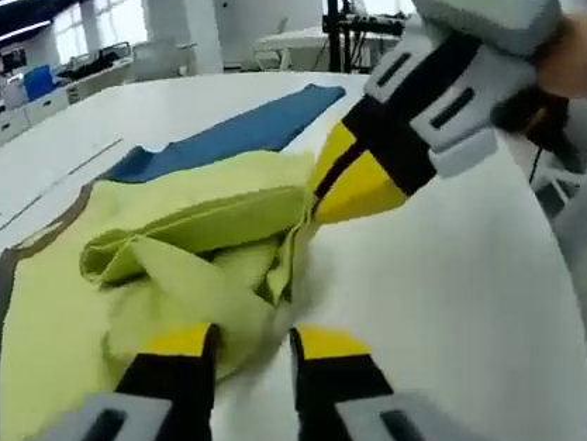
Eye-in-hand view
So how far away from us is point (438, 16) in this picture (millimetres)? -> 108 millimetres
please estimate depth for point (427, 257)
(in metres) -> 0.188 metres
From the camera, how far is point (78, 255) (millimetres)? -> 189 millimetres
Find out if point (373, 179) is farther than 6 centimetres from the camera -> yes
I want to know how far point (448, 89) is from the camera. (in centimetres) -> 11.2 centimetres
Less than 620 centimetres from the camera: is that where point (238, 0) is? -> yes
